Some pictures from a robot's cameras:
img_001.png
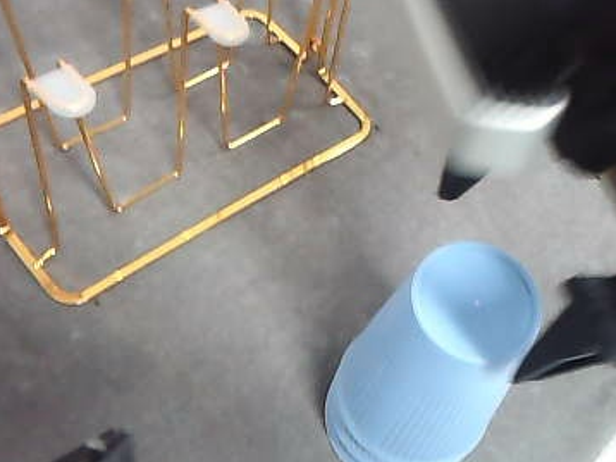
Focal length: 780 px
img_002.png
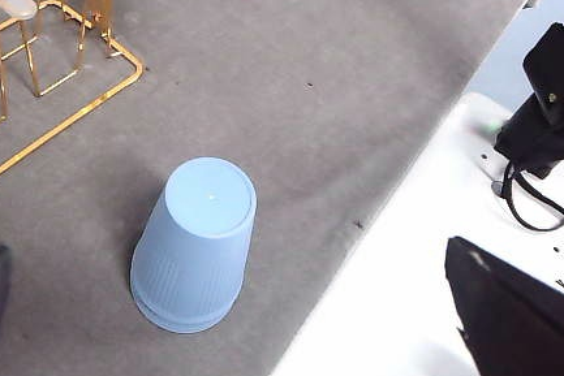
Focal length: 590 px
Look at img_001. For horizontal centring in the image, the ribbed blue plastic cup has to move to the left.
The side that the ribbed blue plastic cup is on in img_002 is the left.
